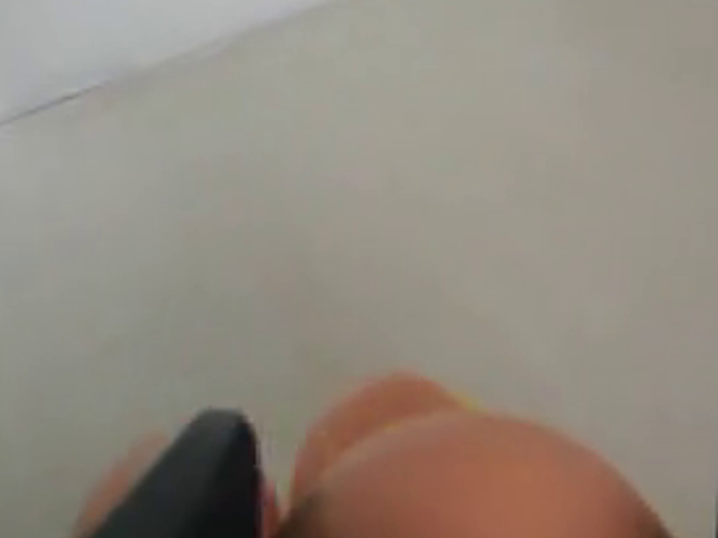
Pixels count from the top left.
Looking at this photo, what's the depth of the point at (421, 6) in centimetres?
~80.5 cm.
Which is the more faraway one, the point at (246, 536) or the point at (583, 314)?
The point at (583, 314).
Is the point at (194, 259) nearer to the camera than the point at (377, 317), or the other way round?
The point at (377, 317).
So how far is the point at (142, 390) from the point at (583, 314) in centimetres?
~15.2 cm.
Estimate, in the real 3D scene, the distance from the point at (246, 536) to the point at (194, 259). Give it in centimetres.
~42.8 cm.
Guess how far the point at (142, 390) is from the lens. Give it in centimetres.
~45.0 cm.
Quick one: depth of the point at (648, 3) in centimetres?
~67.3 cm.
